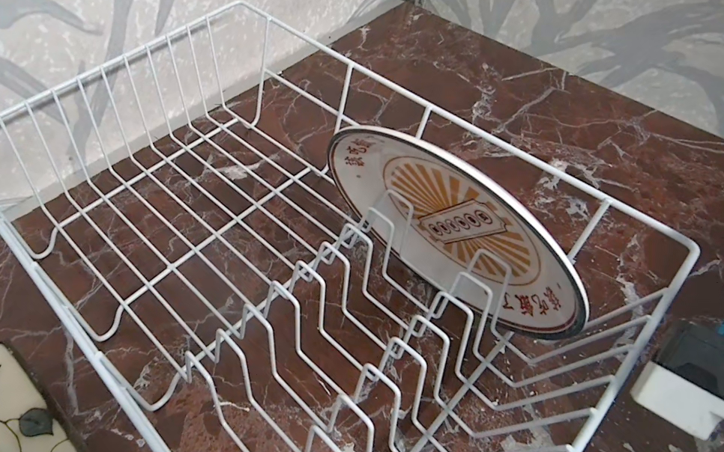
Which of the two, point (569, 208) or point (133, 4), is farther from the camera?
point (569, 208)

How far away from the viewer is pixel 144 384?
36.6cm

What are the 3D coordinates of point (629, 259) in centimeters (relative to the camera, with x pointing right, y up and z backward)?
(23.2, -2.8, -53.5)

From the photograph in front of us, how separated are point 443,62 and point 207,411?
0.535 metres

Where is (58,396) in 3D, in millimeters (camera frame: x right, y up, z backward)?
(-231, -124, -345)

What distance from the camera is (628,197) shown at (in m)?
0.591

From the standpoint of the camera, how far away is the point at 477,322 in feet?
1.503

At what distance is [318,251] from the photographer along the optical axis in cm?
47.6

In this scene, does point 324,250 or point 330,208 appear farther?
point 330,208

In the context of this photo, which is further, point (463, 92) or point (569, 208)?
point (463, 92)

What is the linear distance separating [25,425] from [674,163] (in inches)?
26.33

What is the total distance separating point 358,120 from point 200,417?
37.7cm

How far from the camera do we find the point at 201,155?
21.27 inches

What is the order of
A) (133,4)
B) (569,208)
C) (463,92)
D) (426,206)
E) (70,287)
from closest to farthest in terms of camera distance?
(426,206) < (70,287) < (133,4) < (569,208) < (463,92)

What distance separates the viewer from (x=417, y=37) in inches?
29.78

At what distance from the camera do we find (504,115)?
65.7 cm

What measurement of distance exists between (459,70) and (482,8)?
0.189m

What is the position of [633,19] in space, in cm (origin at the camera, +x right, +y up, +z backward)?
(32.8, 24.6, -74.2)

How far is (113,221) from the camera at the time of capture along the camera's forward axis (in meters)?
0.460

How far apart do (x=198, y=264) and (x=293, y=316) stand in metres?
0.101

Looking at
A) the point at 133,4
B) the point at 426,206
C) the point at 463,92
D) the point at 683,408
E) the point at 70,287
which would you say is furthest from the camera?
the point at 463,92

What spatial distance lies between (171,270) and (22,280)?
5.41 inches

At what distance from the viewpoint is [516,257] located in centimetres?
33.0
